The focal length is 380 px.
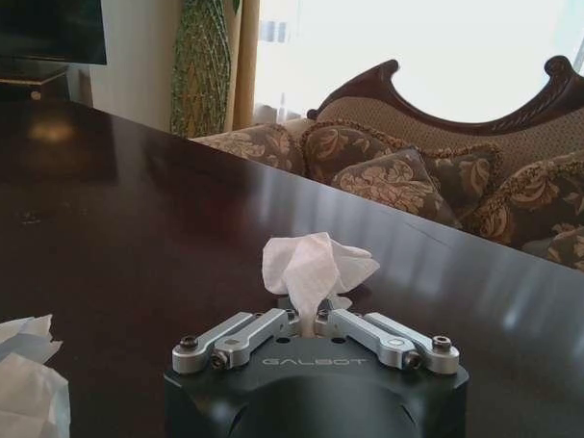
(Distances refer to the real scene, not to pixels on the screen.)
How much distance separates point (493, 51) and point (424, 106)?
1.257 feet

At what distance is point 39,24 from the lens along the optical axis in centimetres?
182.4

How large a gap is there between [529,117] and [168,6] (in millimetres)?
2271

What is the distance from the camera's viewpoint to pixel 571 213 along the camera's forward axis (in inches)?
40.81

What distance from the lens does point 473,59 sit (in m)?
1.82

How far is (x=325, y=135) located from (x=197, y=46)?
2.870ft

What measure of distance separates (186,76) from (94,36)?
556 millimetres

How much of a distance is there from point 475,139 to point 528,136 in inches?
6.43

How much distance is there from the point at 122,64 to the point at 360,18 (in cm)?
147.4

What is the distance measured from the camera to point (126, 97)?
95.82 inches

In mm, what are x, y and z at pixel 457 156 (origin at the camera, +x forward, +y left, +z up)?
(1259, -550, 208)

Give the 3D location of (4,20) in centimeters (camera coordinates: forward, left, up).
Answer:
(175.5, 137.9, 95.1)

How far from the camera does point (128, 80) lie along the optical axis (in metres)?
2.40

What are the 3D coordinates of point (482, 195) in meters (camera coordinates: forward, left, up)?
(1.226, -0.617, 0.075)

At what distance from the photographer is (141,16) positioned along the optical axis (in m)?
2.33

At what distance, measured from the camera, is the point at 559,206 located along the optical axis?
41.44 inches

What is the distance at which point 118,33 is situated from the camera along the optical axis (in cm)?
224.7

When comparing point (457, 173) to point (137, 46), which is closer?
point (457, 173)

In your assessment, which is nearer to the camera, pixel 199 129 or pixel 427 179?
pixel 427 179

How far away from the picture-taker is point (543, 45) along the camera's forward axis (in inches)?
65.75

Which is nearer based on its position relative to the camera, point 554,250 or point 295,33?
point 554,250
